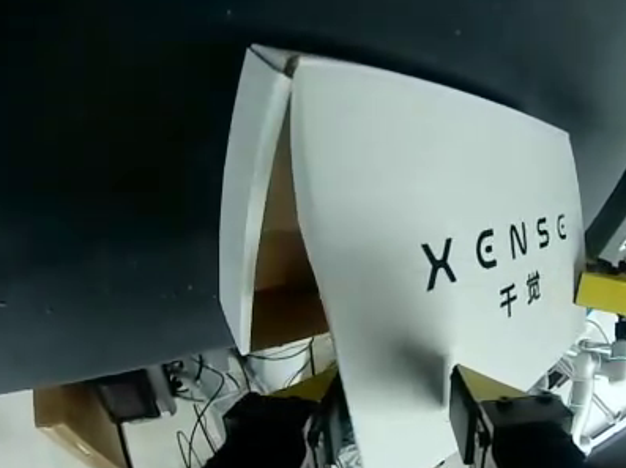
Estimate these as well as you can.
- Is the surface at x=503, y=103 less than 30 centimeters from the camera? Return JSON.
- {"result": true}
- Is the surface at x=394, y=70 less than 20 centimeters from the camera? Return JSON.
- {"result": true}
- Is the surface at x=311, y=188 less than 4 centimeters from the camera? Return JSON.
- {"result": false}
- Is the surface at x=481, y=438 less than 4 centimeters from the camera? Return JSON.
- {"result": false}
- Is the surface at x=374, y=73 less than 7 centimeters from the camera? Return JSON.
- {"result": false}
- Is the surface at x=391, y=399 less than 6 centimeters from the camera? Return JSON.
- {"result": false}
